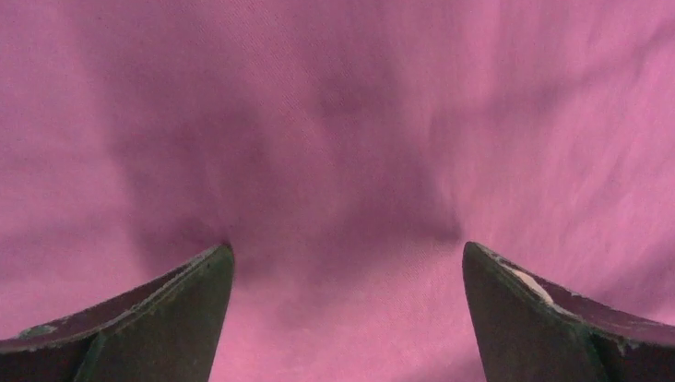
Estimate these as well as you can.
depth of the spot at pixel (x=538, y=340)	0.09m
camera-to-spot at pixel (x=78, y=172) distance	0.14m
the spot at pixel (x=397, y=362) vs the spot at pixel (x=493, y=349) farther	the spot at pixel (x=397, y=362)
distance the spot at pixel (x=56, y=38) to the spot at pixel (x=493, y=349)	0.16m
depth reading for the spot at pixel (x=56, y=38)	0.13m
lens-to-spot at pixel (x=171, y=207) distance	0.15m
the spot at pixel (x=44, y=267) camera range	0.16m
